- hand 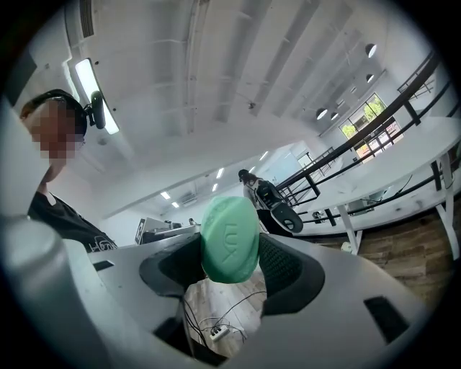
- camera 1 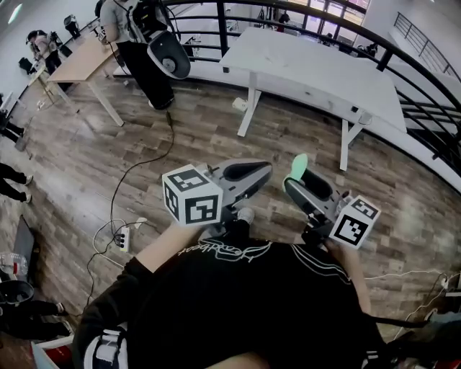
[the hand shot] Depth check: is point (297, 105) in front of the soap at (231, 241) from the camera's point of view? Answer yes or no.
No
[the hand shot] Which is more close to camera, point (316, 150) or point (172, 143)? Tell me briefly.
Point (172, 143) sits closer.
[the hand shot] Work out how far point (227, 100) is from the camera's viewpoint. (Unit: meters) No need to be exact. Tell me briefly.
Maybe 2.7 meters.
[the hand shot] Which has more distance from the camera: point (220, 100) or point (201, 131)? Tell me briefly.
Point (201, 131) is the more distant one.
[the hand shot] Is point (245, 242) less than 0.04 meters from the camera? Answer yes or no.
No
